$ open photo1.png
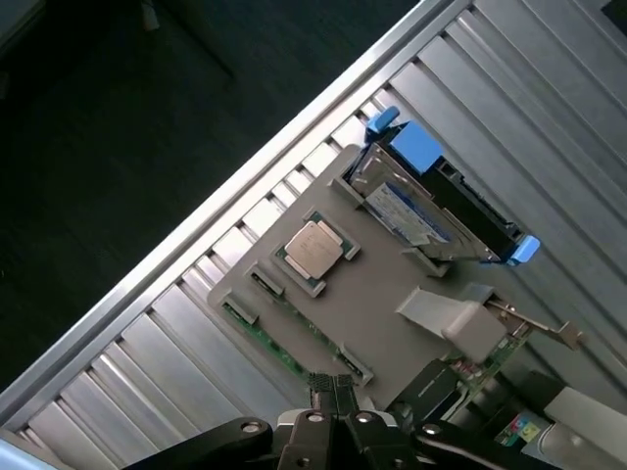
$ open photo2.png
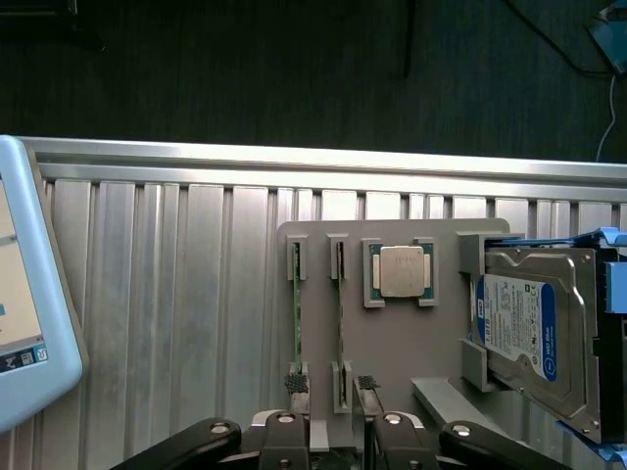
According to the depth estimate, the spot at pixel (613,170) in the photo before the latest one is 389 millimetres from the camera.
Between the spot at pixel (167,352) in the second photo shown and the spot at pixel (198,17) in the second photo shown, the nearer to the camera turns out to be the spot at pixel (167,352) in the second photo shown.
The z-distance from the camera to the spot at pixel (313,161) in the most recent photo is 348 millimetres.
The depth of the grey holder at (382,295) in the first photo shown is 366 millimetres.
